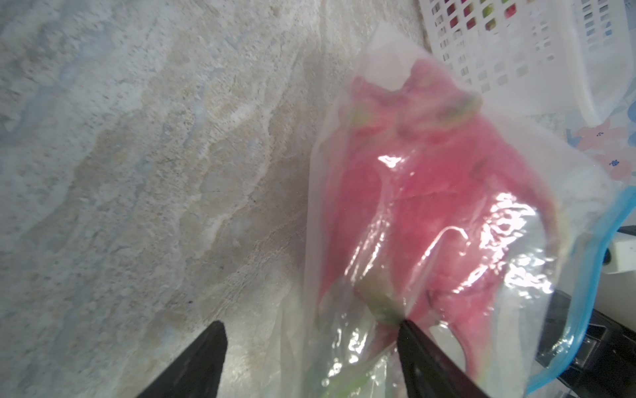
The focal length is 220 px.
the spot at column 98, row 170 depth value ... 10.1 cm.
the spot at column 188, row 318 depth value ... 11.6 cm.
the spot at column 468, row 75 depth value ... 20.8 cm.
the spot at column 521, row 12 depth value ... 15.8 cm.
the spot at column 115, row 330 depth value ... 10.1 cm.
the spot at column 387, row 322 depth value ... 8.8 cm.
